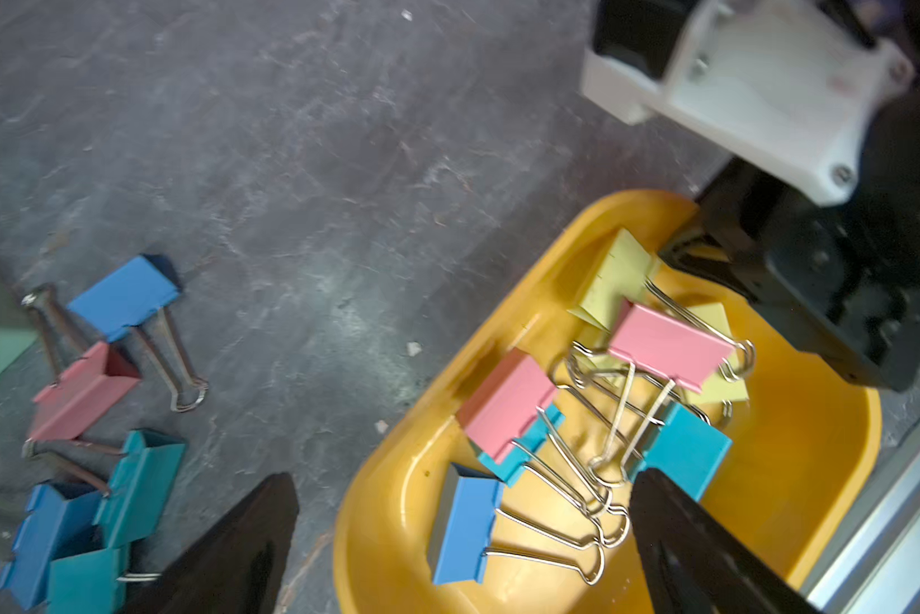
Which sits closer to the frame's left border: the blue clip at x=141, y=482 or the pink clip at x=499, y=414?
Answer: the blue clip
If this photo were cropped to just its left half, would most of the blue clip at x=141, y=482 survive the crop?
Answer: yes
